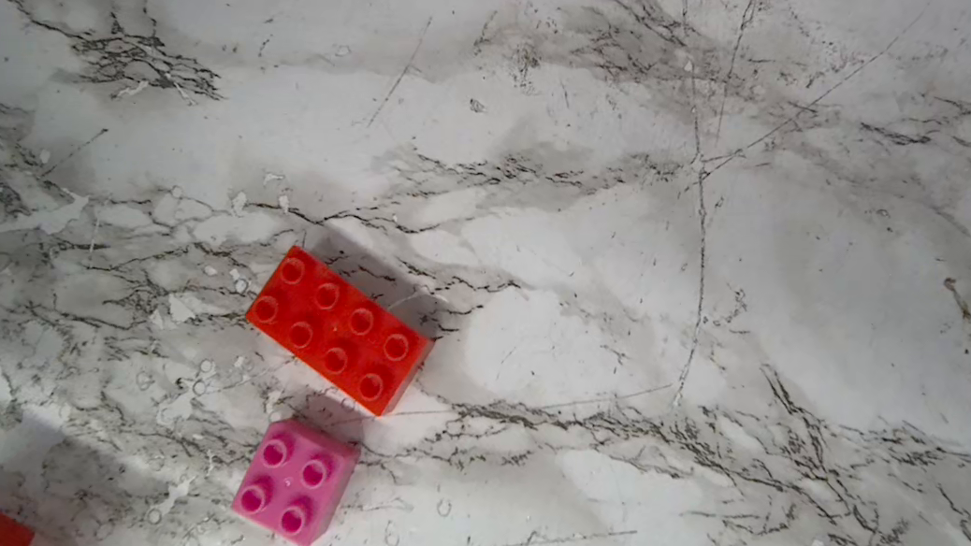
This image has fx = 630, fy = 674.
Is the pink lego brick's width under 0.02 metres? True or false?
False
From this vantage point, how far off is the pink lego brick, in m?
0.229 metres
